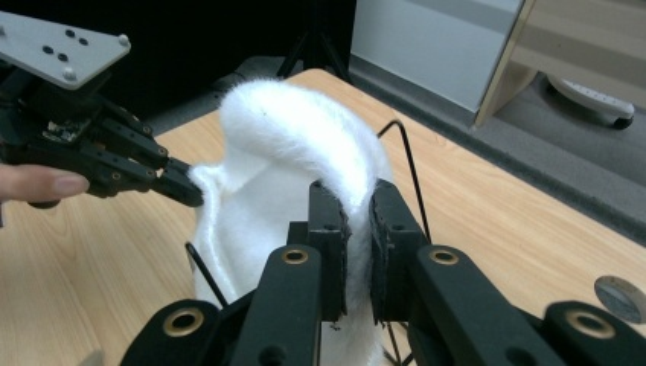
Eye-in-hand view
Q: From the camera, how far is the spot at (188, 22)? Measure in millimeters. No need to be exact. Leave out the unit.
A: 1358
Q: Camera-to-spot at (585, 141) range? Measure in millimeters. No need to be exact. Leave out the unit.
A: 1410
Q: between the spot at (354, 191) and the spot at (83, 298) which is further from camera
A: spot at (83, 298)
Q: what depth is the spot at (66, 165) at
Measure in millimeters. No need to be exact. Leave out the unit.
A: 207
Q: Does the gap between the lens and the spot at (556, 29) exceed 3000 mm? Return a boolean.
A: false
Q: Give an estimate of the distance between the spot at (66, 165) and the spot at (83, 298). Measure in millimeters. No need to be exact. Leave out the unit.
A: 182
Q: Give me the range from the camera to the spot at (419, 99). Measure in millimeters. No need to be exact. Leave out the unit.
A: 1586
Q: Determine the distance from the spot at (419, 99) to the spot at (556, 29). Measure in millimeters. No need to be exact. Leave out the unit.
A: 595
